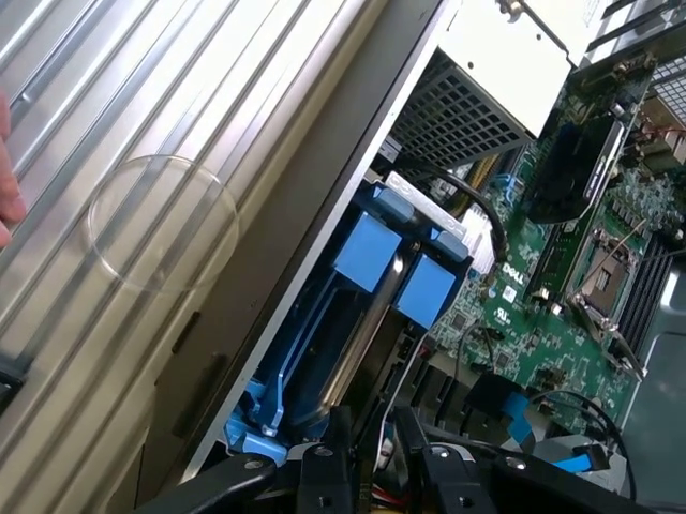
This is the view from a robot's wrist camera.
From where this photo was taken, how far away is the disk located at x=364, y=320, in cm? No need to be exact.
Approx. 18 cm.
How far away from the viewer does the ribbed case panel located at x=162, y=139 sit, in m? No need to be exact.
Approx. 0.29 m.
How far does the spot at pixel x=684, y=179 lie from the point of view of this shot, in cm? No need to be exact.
Approx. 46 cm.
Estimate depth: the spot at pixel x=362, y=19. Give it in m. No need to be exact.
Approx. 0.35 m.
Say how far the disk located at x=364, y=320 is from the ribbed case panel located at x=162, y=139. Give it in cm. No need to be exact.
Approx. 21 cm.
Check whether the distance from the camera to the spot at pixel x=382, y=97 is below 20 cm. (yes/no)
Yes.
